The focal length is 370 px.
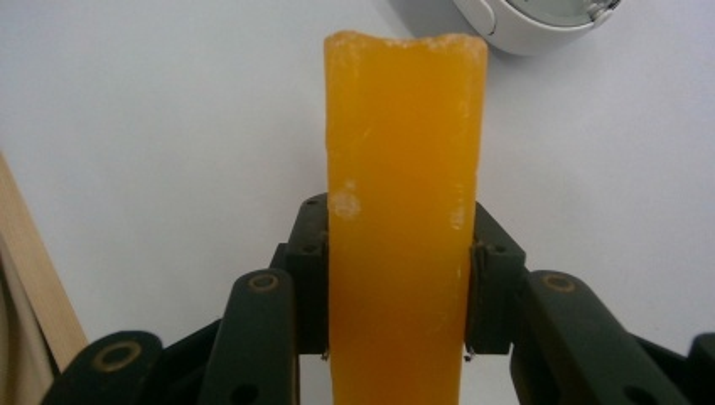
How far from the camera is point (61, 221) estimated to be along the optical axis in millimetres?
202

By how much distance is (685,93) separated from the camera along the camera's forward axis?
21.5 cm

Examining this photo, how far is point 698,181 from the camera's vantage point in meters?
0.207

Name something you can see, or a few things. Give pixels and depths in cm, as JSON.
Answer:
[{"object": "orange soap-like bar", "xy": [405, 169], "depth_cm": 7.3}]

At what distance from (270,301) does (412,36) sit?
20.1 centimetres

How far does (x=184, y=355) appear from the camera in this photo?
6.2cm

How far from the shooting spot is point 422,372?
0.083 metres

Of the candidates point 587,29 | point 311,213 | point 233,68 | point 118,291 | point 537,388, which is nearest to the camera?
point 537,388

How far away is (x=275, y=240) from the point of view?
7.95 inches

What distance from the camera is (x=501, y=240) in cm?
8.0

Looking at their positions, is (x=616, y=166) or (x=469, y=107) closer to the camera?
(x=469, y=107)

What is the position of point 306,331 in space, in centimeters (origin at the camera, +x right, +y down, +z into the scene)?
(-1.1, 2.8, 7.9)

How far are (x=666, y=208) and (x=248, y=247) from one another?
0.771 ft

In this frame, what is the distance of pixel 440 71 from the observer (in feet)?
0.222

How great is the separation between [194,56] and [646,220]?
277 mm

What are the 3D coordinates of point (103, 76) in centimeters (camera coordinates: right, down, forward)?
(-15.0, -7.4, 21.5)

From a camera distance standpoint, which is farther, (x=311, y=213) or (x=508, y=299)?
(x=311, y=213)

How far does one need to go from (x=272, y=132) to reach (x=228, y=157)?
0.094 ft
